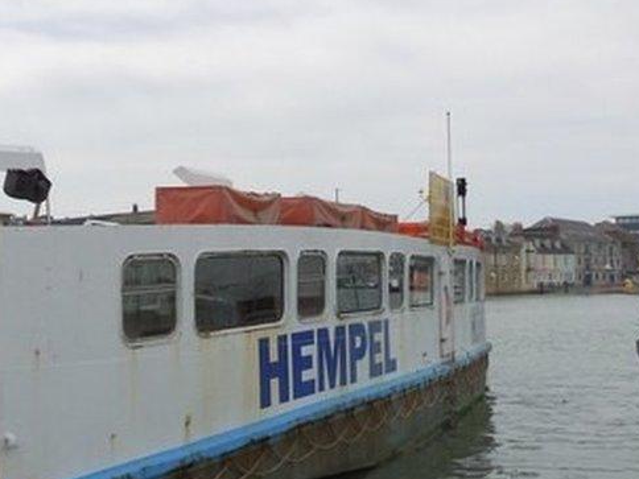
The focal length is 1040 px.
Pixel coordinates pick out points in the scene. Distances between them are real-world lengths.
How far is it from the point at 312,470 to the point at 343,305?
5.99 feet

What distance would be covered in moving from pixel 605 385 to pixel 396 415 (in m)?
13.7

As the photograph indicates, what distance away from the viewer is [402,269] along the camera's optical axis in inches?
535

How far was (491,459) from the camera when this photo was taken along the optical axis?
14.8 m

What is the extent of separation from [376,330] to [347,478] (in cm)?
175

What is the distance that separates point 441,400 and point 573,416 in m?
5.48

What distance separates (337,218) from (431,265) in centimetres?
336

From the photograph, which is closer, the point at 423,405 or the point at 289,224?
the point at 289,224

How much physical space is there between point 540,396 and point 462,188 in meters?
6.58

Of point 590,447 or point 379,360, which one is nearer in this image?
point 379,360

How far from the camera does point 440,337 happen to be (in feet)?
50.5

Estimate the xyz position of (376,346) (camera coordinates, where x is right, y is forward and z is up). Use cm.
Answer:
(67, 1245, -126)

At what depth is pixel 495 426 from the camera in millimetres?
18120

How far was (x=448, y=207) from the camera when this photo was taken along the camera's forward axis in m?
16.3

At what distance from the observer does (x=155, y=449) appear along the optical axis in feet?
28.0

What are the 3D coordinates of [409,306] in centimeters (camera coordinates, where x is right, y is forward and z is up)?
(116, 1382, -88)

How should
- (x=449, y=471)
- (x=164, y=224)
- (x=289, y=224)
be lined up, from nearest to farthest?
(x=164, y=224) < (x=289, y=224) < (x=449, y=471)

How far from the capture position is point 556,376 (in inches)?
1095

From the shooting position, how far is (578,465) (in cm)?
1469

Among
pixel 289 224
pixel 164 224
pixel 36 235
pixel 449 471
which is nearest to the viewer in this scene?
pixel 36 235

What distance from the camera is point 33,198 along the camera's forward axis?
8.44 meters

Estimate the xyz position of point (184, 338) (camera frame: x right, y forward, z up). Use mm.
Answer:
(-1161, 8895, -852)

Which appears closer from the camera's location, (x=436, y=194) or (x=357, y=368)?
(x=357, y=368)
